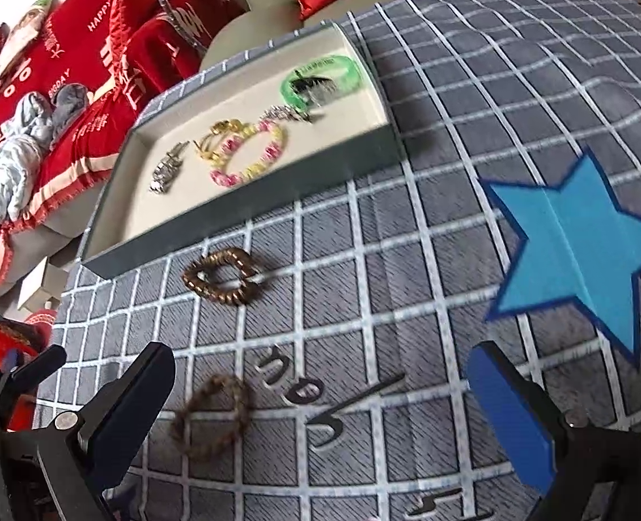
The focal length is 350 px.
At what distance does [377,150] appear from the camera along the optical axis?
21.0cm

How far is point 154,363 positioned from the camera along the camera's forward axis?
0.308 feet

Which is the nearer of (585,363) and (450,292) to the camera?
(585,363)

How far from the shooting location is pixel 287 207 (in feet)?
0.79

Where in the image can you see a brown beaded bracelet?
[212, 412]

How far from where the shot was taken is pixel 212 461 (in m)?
0.17

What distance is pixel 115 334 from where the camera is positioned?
0.835 ft

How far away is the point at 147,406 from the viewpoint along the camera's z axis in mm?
86

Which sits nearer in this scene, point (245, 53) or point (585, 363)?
point (585, 363)

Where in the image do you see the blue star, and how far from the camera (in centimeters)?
[578, 250], 14.8 centimeters

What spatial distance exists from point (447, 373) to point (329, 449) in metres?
0.07

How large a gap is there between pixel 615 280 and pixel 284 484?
19.8 cm

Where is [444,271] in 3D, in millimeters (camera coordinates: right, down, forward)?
(65, 6, 175)

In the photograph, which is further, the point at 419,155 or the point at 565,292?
the point at 419,155

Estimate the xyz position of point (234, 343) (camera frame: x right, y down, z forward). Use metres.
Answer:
(-0.052, 0.051, 0.205)

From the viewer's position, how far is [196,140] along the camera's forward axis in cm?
34.3

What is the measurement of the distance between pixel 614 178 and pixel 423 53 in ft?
0.69

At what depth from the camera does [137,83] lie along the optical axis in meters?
0.77

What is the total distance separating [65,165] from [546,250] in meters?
1.35
